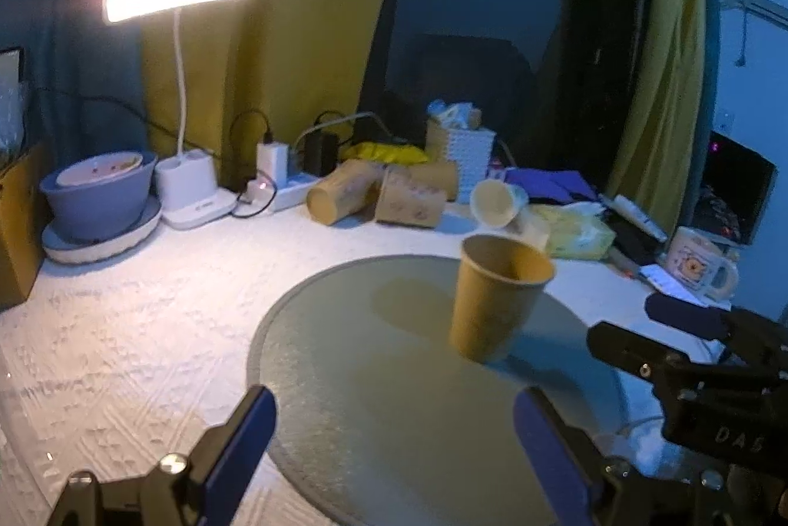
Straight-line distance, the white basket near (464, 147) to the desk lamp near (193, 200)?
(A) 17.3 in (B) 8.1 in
A
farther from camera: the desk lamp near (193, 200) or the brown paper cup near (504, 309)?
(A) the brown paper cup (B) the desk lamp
B
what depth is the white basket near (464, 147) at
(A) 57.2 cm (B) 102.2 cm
A
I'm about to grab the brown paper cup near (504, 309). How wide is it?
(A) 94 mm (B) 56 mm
B
